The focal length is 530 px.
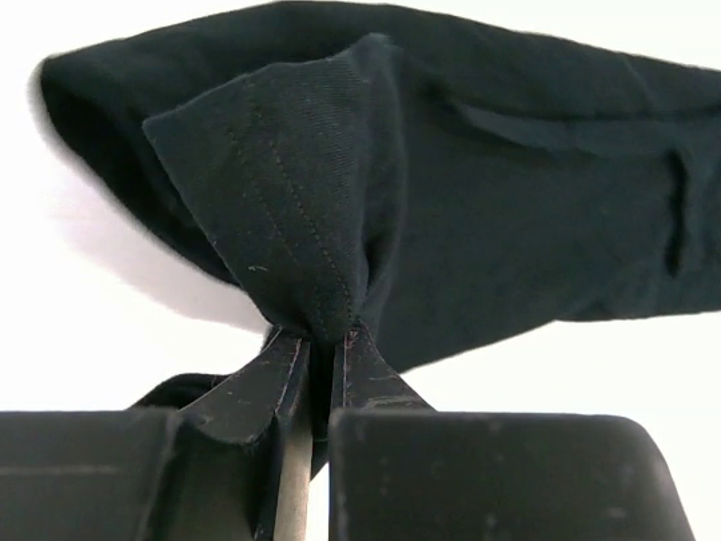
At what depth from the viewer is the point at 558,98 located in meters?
0.310

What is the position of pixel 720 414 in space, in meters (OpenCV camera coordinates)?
(0.363, 0.145, 0.534)

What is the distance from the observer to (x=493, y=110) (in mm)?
293

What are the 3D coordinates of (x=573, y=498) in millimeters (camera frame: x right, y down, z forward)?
(12, 13, 31)

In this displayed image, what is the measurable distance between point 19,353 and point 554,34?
0.334 metres

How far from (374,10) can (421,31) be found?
0.028 metres

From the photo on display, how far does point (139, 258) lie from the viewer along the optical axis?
236mm

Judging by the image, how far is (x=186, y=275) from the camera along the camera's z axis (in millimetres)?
248

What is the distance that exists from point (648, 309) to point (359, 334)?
1.182 ft

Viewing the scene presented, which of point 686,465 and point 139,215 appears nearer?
point 686,465

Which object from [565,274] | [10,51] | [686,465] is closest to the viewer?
[686,465]

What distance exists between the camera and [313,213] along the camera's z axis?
0.123 m

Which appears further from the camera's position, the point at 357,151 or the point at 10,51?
the point at 10,51

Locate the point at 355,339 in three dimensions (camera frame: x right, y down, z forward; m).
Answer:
(-0.001, 0.015, 0.117)

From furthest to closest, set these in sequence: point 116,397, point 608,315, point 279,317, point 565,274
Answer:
1. point 608,315
2. point 565,274
3. point 116,397
4. point 279,317

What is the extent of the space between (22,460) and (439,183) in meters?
0.276

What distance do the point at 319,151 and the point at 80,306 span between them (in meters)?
0.162

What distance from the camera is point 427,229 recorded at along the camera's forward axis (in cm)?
29.6

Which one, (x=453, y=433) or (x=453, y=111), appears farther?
(x=453, y=111)

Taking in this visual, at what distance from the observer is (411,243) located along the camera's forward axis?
0.293 m

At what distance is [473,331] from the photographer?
0.332 m

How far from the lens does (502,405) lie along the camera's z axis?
0.376 m

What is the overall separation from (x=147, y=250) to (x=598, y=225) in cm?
28.2
